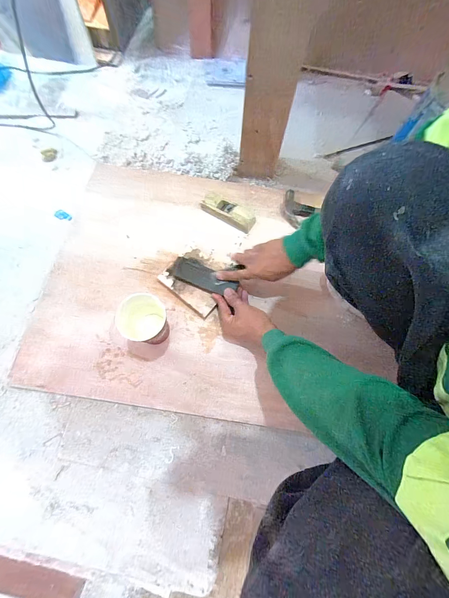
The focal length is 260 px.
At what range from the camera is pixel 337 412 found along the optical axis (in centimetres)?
32.0

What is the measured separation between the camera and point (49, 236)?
698mm

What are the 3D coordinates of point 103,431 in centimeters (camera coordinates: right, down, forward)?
(-24.9, 27.4, 53.3)

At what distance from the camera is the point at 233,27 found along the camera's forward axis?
893 mm

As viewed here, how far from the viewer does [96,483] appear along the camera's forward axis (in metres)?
0.506

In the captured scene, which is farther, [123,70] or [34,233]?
[123,70]

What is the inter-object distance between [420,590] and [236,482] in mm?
374

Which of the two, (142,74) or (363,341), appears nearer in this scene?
(363,341)

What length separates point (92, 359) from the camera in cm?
56.2

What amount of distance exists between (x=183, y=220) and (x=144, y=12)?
0.834 meters

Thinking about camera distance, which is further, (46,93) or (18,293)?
(46,93)

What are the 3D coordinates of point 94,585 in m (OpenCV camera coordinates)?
(-0.230, 0.506, 0.457)

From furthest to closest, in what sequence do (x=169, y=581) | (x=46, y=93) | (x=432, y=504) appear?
(x=46, y=93) → (x=169, y=581) → (x=432, y=504)

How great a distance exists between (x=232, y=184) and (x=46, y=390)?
26.71 inches

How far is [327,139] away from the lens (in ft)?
2.889

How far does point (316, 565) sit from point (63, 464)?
51.6 centimetres

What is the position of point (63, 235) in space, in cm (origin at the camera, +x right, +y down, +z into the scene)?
(-43.3, -16.9, 69.4)

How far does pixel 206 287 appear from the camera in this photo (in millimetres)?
593

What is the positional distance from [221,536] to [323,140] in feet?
3.685

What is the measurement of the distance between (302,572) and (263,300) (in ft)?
1.543

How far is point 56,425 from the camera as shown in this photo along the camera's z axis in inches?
21.17

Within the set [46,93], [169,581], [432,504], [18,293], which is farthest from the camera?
[46,93]

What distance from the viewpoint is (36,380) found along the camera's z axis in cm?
54.7
